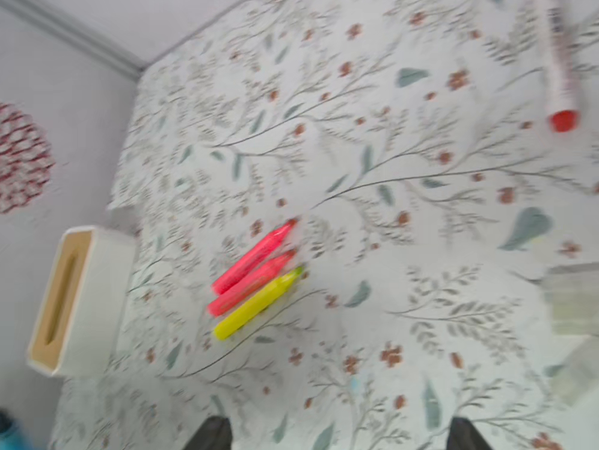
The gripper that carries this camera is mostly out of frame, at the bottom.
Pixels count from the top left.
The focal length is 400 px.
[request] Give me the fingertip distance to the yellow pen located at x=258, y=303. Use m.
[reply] Estimated at 0.288m.
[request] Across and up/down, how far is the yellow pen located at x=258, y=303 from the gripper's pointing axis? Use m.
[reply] It's 0.070m left and 0.152m down in the gripper's frame.
